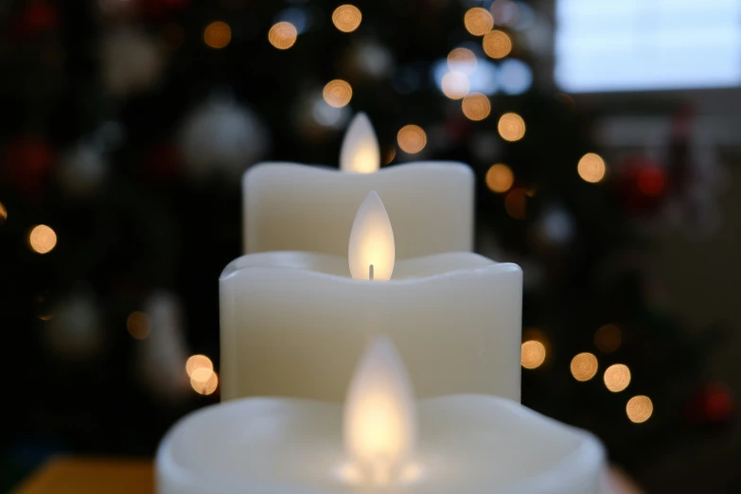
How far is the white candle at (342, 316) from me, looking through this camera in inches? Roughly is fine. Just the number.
11

